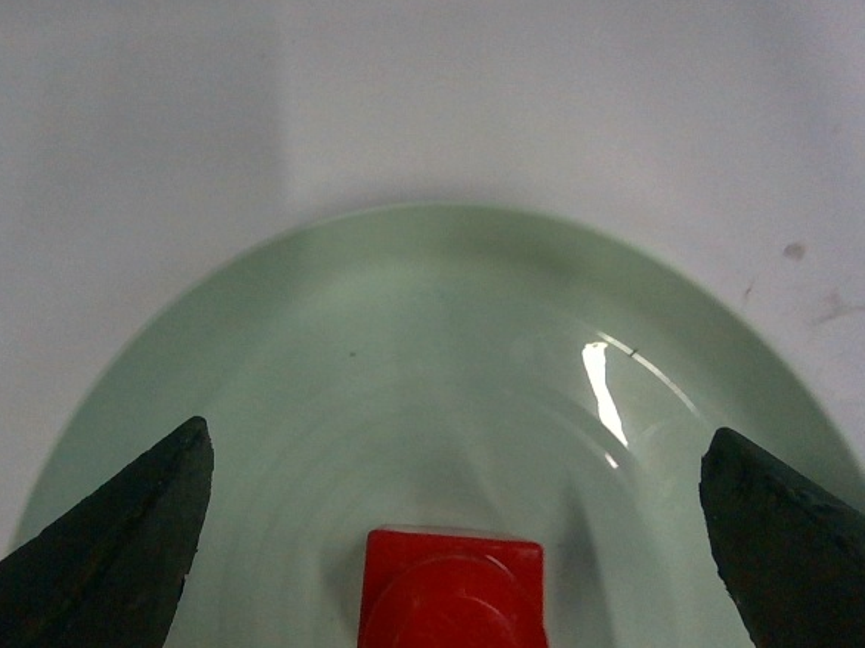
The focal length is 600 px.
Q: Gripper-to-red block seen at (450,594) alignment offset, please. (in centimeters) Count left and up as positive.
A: [0, -2]
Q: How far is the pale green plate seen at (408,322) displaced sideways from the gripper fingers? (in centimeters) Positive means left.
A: 1
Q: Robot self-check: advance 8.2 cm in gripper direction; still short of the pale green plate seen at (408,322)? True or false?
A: False
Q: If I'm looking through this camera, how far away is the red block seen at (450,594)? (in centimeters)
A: 10
